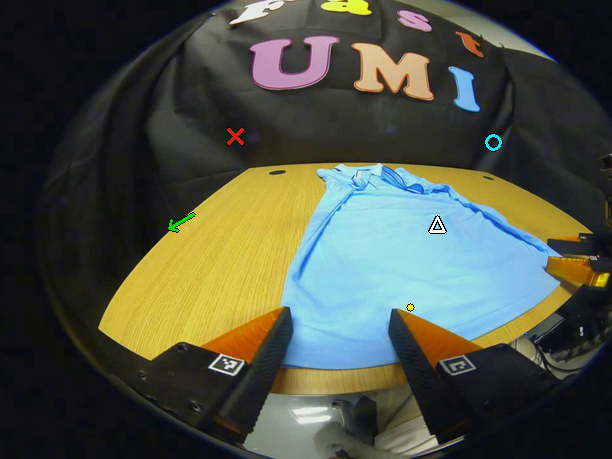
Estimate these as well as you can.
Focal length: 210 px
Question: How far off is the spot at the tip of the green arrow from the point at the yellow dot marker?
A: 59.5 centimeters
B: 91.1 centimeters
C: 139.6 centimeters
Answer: B

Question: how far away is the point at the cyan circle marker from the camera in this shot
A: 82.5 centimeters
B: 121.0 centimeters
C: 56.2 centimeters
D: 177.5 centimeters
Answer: C

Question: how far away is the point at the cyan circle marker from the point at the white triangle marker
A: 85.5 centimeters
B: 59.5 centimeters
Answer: A

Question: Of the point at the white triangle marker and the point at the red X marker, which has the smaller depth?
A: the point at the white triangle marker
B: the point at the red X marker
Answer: A

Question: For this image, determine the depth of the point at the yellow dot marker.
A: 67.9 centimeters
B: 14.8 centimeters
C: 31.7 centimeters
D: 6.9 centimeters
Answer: B

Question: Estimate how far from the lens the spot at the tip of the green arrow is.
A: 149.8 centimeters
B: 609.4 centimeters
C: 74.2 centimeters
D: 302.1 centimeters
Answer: C

